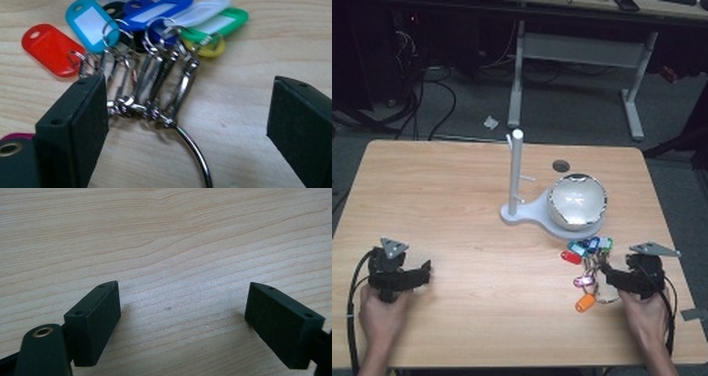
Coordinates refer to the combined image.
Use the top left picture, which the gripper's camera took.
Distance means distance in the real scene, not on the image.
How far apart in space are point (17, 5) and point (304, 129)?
0.182 metres

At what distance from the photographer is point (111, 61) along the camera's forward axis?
152 millimetres

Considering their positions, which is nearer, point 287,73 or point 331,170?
point 331,170

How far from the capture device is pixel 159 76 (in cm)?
13.8

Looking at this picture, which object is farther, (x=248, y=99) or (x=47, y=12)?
(x=47, y=12)

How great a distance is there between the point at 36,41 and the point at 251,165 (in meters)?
0.135

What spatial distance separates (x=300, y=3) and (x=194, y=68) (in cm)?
8.1

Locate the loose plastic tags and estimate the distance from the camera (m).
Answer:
(88,24), 0.161 m

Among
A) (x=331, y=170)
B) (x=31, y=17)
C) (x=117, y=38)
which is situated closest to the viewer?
(x=331, y=170)

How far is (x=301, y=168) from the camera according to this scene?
3.19 inches

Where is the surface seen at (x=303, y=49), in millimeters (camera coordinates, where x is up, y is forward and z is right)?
(24, 148, 74)

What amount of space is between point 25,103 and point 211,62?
0.329 feet

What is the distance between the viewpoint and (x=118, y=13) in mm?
162

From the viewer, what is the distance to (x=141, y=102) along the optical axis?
5.23 inches

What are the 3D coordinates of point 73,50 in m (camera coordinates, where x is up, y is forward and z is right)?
(0.025, 0.156, -0.053)

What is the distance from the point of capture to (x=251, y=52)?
149 millimetres

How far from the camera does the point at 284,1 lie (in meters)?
0.163

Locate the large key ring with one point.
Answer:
(201, 160)

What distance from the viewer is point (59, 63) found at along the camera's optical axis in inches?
6.01
